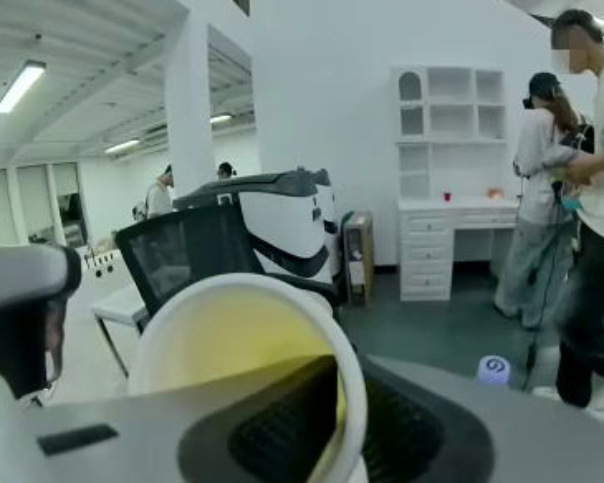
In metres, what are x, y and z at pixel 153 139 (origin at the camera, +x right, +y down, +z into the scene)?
(-3.038, -1.987, 4.547)

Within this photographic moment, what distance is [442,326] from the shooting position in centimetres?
145.9

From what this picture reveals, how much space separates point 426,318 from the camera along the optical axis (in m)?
1.580

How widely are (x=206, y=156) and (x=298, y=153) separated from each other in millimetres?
887

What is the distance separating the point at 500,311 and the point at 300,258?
1517 mm

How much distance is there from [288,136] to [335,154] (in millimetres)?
474

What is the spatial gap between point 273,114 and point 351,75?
803mm

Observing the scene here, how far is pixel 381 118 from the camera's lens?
1.942 m

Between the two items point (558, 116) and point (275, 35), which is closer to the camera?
point (558, 116)

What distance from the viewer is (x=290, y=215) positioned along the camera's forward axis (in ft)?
3.598

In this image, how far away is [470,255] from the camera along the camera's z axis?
2.098 m

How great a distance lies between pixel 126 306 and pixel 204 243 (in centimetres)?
77.5

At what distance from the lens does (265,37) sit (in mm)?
2026

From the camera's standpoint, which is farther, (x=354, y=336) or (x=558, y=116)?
(x=354, y=336)

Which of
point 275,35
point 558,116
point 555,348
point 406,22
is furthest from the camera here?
point 275,35

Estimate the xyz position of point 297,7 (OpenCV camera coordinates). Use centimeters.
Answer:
(-13.4, -222.3, 185.6)

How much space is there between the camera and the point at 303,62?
199.8cm

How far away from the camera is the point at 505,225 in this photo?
1.435m

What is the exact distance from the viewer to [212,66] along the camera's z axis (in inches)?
103.11

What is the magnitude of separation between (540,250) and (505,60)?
177.3 cm

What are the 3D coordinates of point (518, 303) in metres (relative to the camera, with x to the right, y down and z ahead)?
(1.441, 0.442, 1.283)

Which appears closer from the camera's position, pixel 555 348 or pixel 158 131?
pixel 555 348

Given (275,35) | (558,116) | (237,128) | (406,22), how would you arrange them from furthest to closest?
(237,128), (275,35), (406,22), (558,116)
